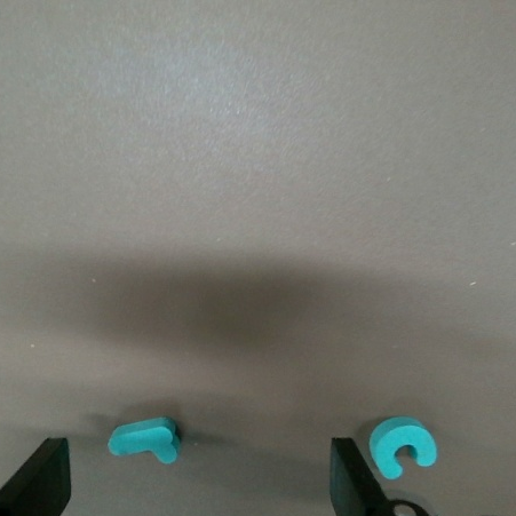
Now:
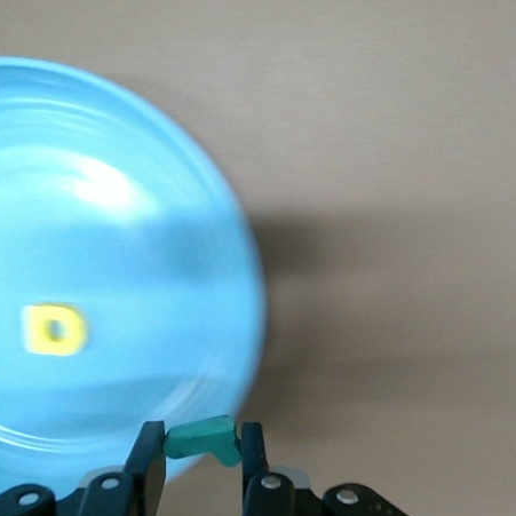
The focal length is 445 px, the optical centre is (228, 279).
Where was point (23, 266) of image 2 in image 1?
out of view
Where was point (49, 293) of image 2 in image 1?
out of view
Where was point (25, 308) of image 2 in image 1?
out of view
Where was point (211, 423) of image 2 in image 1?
moved
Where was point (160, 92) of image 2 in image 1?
out of view
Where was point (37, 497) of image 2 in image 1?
on the gripper
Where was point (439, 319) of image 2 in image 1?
out of view
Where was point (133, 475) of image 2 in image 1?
on the gripper
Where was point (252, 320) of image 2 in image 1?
out of view
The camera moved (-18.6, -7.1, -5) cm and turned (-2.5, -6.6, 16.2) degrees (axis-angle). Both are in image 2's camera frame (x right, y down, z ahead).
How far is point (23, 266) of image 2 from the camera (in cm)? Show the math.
Match in image 1: out of view, so can't triangulate
Estimated depth ≈ 20.0 cm
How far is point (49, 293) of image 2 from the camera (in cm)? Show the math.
Match in image 1: out of view, so can't triangulate
Estimated depth ≈ 20.3 cm
